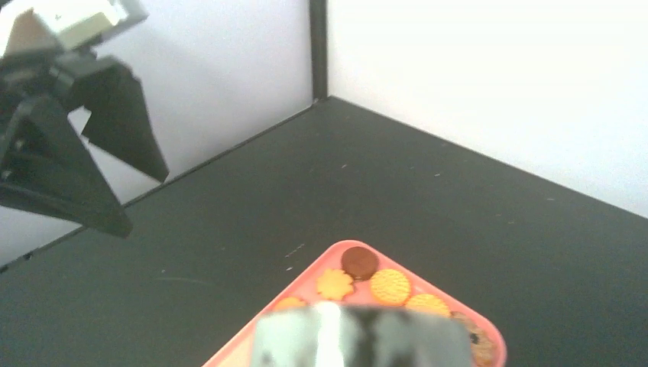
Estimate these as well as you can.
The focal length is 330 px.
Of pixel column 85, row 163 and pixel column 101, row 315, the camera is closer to pixel column 85, row 163.
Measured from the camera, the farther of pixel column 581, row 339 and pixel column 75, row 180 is pixel column 581, row 339.
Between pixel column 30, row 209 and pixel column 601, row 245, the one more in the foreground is pixel column 30, row 209.
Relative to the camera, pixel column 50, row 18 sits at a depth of 17.1 cm.
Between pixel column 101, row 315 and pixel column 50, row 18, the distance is 33.5 cm.
